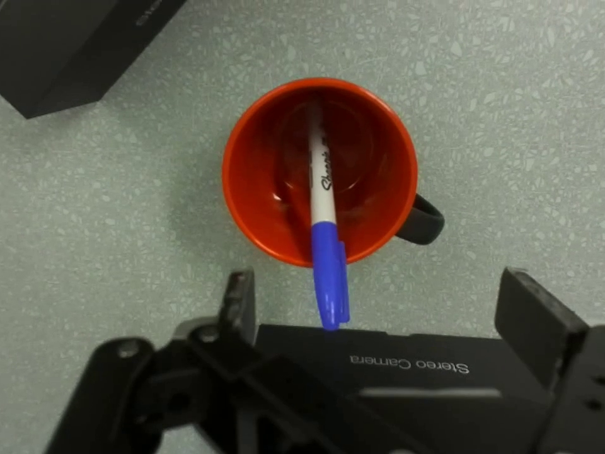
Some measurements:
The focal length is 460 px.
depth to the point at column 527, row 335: 14.3 cm.
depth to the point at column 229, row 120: 28.9 cm.
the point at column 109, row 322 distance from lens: 35.0 cm.
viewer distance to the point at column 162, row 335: 35.1 cm.
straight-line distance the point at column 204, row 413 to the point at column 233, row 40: 22.2 cm.
